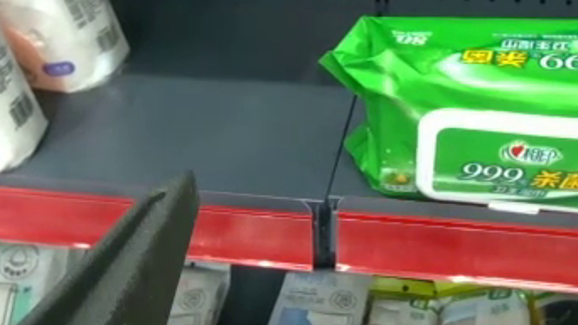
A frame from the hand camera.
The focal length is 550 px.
**Question:** the depth at the spot at column 567, row 140?
**Answer:** The depth is 259 mm.

**Question:** Quick one: depth of the spot at column 216, row 91?
**Answer:** It's about 469 mm away.

**Question:** Say the depth of the spot at column 169, row 108.
**Answer:** It's roughly 455 mm from the lens.

**Question:** Can you tell how far the spot at column 270, row 255 is from the camera?
**Answer:** Maybe 360 mm.

**Question:** depth of the spot at column 54, row 211
**Answer:** The camera is 399 mm from the spot at column 54, row 211.

**Question:** Depth-wise, which is further back, the spot at column 63, row 315 or the spot at column 285, row 207?
**Answer:** The spot at column 285, row 207 is more distant.

**Question:** Give me the direct distance from the spot at column 54, row 211 to the spot at column 270, row 255.
**Answer:** Best guess: 151 mm.

**Question:** What's the length of the vector from the spot at column 216, row 91 to the spot at column 285, row 207?
**Answer:** I get 152 mm.

